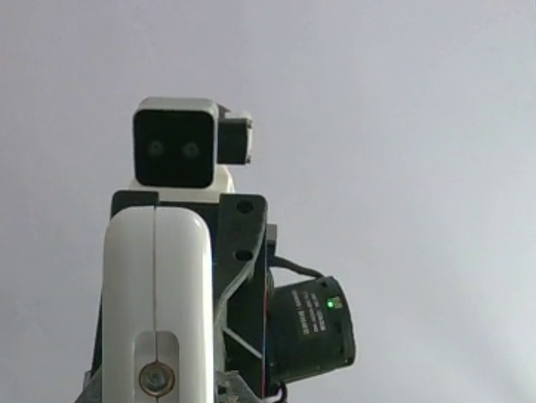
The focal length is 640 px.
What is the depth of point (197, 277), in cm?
10.0
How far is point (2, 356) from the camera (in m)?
0.857
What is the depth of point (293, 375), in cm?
37.3
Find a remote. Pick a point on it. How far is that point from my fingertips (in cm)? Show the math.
Where the fingertips would meet: pixel (169, 374), depth ≈ 14.9 cm
Remote: pixel (156, 325), depth ≈ 9.7 cm
Ahead = object depth - fingertip depth = 9.7 - 14.9 = -5.2 cm
Right of the fingertips ≈ -0.1 cm
Down from the fingertips ≈ -1.4 cm
Distance = √(ahead² + right² + down²) = √((-5.2)² + (-0.1)² + (-1.4)²) = 5.4 cm
